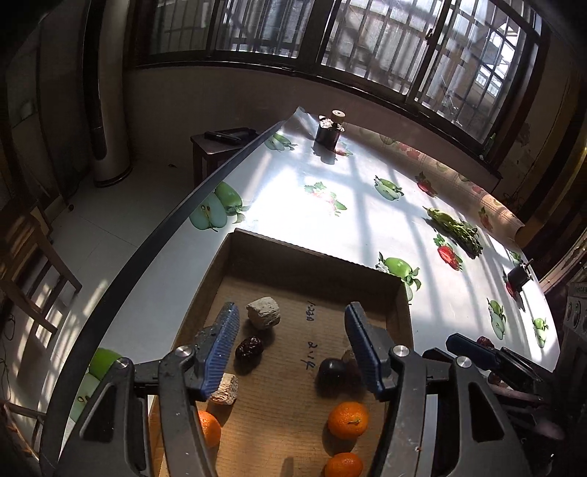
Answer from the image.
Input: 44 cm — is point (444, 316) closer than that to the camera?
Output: Yes.
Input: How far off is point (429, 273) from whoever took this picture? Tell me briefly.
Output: About 31.0 cm.
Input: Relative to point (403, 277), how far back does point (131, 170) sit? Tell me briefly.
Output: Just about 115.6 cm.
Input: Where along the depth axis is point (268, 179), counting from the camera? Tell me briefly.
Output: I'd say 36.6 cm.
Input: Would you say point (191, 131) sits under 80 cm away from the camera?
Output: No.
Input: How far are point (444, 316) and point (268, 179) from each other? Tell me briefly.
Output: 35.2 cm or so.
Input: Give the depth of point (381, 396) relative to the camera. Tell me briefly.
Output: The depth is 6.2 cm.
